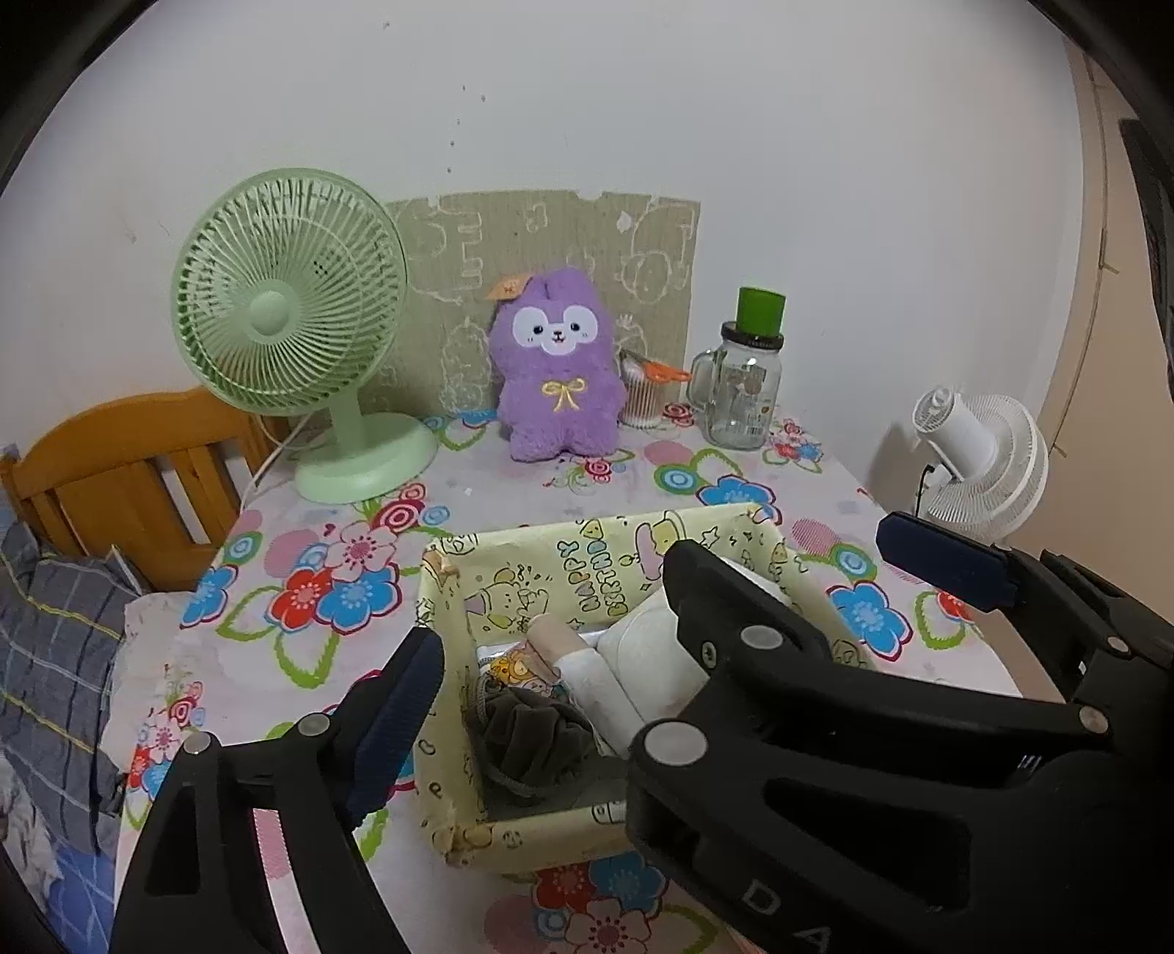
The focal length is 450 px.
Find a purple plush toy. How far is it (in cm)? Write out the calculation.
Location: (558, 370)
Edge pixels: (498, 372), (614, 358)
Span in pixels = sqrt((614 - 498)^2 + (372 - 358)^2) = 117 px
Physical span ≈ 12.6 cm
Depth = focal length * physical span / span in pixels = 450 * 12.6 / 117 = 48.5 cm
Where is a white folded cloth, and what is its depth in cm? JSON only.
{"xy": [645, 654], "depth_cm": 21.5}
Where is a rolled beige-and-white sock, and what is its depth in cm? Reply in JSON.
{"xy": [572, 654], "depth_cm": 22.7}
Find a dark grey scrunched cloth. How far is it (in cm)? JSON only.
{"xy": [530, 737], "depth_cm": 18.1}
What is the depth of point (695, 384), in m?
0.50
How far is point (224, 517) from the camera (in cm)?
54.6
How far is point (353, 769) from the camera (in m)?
0.07
